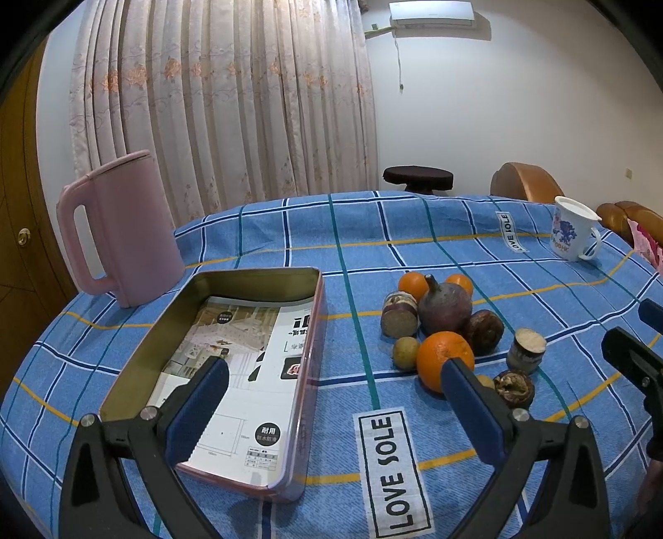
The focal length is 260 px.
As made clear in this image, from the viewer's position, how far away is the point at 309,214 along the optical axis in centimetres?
40.1

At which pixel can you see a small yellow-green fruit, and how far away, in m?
(405, 353), 0.187 m

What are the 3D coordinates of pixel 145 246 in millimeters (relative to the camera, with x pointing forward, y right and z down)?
(286, -268, -56)

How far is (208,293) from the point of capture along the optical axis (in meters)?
0.277

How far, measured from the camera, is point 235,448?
14.2cm

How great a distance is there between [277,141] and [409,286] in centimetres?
131.0

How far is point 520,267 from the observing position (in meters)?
0.303

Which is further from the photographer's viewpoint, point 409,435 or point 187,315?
point 187,315

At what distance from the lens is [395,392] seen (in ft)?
0.581

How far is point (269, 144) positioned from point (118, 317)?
4.137 feet

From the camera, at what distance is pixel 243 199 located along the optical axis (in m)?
1.193

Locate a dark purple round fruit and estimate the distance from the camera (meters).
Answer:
(444, 309), 0.198 meters

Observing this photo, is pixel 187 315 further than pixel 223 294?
No

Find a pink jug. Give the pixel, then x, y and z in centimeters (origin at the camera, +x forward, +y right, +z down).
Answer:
(121, 229), at (25.0, -28.9, -7.7)

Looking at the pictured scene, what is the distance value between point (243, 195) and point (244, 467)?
1.268 m

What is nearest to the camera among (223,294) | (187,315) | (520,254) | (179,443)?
(179,443)

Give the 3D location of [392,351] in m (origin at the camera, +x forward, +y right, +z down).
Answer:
(0.197, 0.047, 0.053)

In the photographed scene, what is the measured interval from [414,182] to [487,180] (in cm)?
95.0

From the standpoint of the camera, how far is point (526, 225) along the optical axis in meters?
0.373

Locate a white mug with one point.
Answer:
(573, 234)

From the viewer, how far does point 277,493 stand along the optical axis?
9.0 cm

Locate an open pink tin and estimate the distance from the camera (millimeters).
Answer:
(308, 352), 166 millimeters
